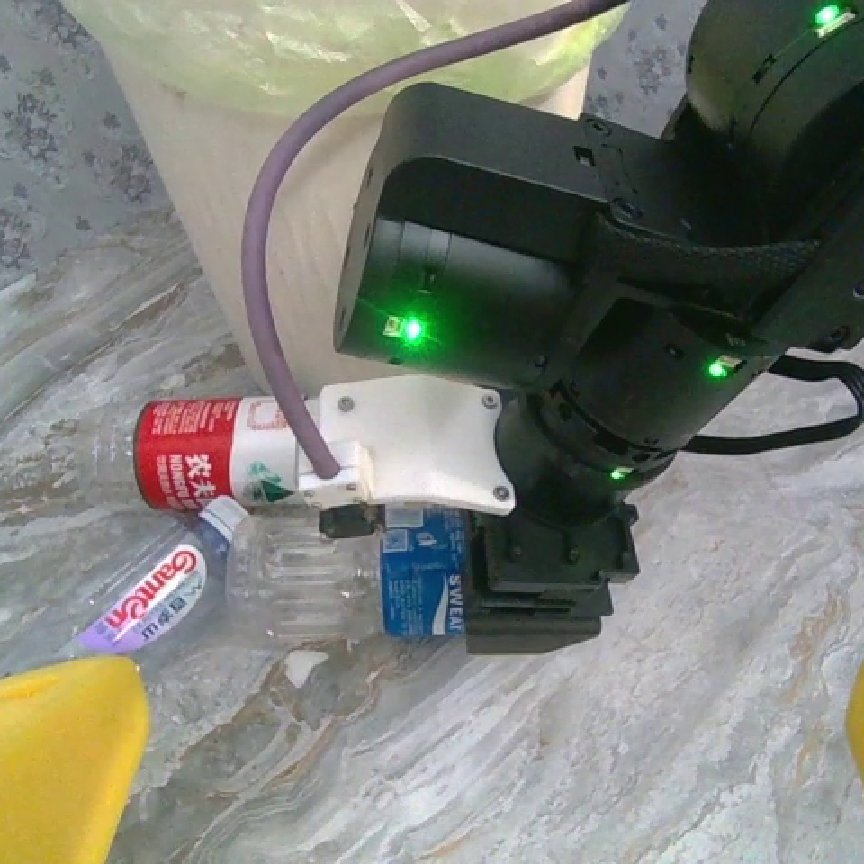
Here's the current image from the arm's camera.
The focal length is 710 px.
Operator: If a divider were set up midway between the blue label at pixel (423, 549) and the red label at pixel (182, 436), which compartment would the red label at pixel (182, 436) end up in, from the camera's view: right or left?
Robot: left
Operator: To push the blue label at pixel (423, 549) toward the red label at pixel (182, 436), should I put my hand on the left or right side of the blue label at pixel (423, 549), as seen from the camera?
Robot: right
